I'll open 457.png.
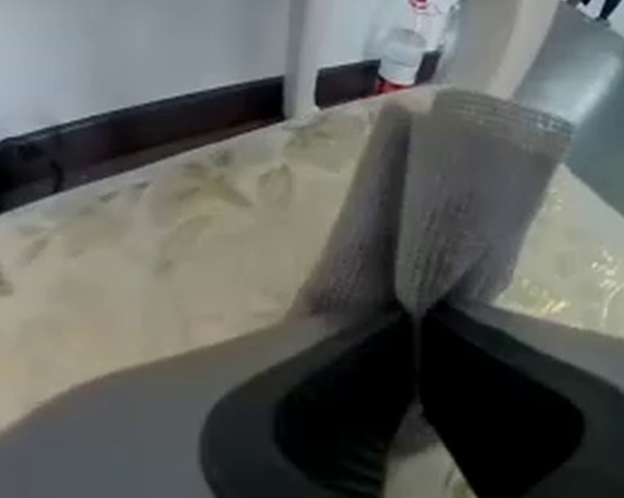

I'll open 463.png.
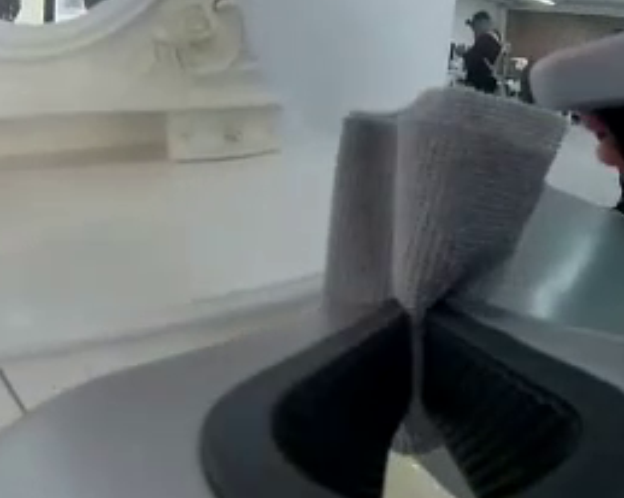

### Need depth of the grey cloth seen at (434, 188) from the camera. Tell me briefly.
3.8 inches.

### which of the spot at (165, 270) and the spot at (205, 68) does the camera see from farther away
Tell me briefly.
The spot at (205, 68) lies farther out.

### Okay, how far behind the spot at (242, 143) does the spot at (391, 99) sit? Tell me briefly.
10.6 inches farther.

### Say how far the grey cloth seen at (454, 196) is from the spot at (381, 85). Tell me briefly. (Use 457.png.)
It's about 29.0 inches.

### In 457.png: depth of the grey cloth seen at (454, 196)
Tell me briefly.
It's about 3.7 inches away.

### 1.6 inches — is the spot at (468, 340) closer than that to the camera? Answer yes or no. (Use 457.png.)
no

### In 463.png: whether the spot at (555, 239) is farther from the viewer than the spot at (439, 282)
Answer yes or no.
yes

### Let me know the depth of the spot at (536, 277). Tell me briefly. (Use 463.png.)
I'd say 60.1 inches.

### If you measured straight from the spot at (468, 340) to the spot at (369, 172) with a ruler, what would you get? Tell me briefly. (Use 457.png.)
Straight line: 2.1 inches.

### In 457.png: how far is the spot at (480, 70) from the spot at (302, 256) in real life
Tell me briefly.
Roughly 9.4 inches.

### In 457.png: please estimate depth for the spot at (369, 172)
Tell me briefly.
Roughly 4.1 inches.

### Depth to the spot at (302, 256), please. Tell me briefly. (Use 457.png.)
Somewhere near 5.5 inches.

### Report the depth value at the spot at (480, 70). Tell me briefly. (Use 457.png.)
I'd say 10.2 inches.

